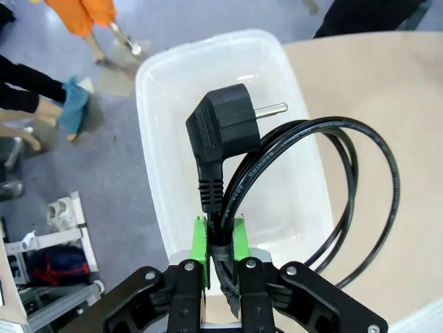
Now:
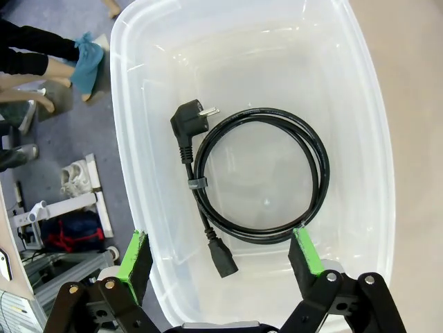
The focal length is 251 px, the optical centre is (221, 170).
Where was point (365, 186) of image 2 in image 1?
[306, 174]
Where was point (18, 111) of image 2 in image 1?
[4, 147]
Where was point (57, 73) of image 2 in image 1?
[46, 112]
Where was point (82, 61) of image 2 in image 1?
[69, 102]
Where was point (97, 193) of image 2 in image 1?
[83, 229]
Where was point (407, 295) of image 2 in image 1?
[367, 270]
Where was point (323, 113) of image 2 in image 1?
hidden
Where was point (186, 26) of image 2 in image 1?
[182, 76]
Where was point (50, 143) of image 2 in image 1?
[35, 180]
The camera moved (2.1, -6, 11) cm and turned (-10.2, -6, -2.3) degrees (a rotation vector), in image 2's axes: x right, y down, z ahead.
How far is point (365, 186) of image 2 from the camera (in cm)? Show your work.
Same point in image 1: (306, 174)
Lens distortion: too large to triangulate
Depth by eye ≈ 19.7 cm
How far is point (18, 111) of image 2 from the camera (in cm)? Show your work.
Same point in image 1: (4, 147)
Lens distortion: too large to triangulate
Depth by eye ≈ 133.7 cm
